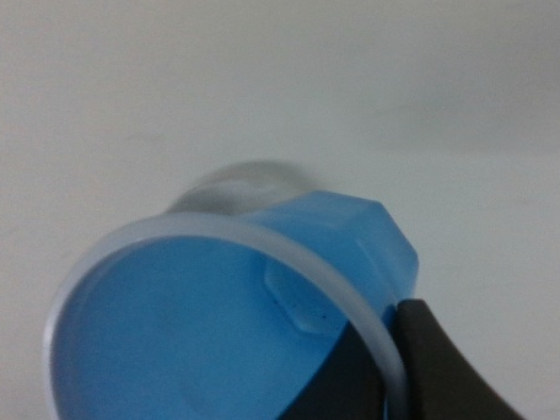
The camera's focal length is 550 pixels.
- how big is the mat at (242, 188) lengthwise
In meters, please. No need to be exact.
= 0.06
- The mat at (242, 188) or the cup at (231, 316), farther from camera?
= mat
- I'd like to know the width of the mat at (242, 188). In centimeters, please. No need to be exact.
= 2
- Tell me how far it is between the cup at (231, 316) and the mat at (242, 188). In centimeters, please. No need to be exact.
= 7
